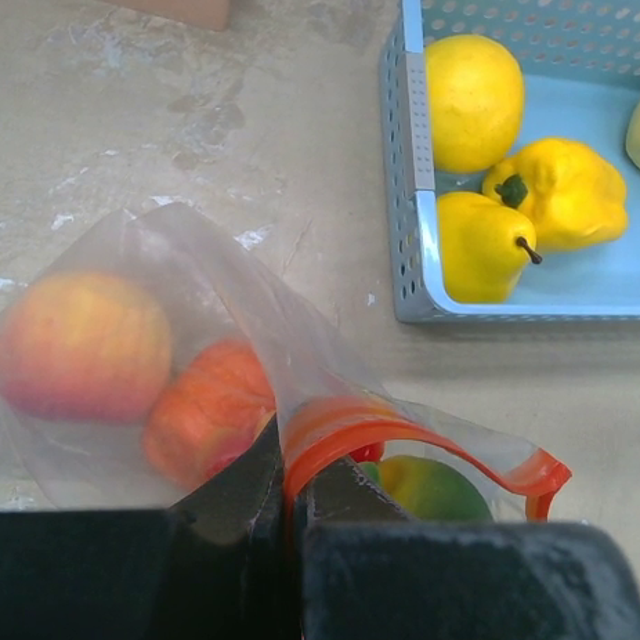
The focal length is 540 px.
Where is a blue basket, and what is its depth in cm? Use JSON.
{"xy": [589, 44], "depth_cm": 38.4}
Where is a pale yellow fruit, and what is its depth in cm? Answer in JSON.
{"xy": [476, 79], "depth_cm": 30.5}
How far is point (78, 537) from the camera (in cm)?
3.2
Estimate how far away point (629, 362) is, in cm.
39.1
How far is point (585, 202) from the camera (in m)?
0.32
